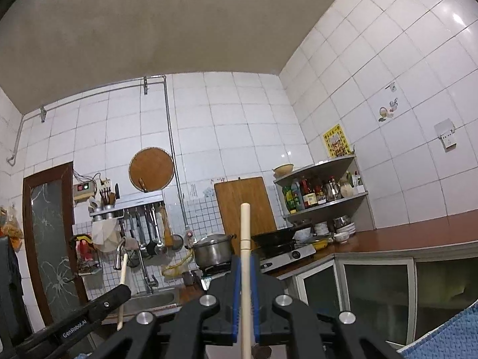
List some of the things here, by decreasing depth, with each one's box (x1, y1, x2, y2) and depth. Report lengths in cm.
yellow poster: [323, 124, 351, 158]; 166.8 cm
glass sauce bottle: [301, 178, 318, 209]; 159.2 cm
white bowl: [295, 227, 311, 242]; 156.3 cm
round wooden cutting board: [129, 147, 174, 192]; 146.6 cm
white bowl: [334, 232, 350, 243]; 141.6 cm
black wok: [251, 224, 311, 247]; 128.6 cm
metal ladle: [151, 204, 167, 254]; 127.6 cm
silver cooking pot: [191, 234, 236, 269]; 113.3 cm
silver gas stove: [260, 244, 316, 273]; 110.5 cm

